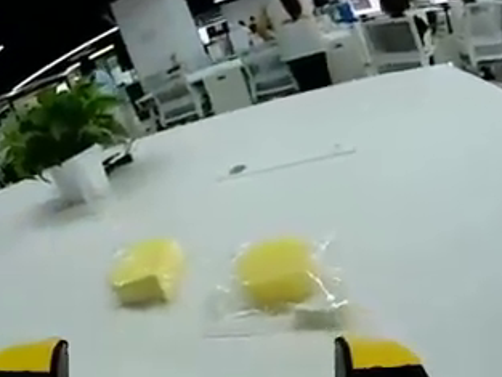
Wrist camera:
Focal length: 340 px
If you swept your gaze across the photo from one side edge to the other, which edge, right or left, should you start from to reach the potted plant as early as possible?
left
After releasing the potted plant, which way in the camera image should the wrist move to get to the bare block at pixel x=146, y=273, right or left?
right
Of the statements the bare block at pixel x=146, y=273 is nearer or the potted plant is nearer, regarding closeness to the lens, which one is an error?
the potted plant is nearer
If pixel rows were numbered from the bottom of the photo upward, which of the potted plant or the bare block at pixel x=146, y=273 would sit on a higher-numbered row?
the potted plant
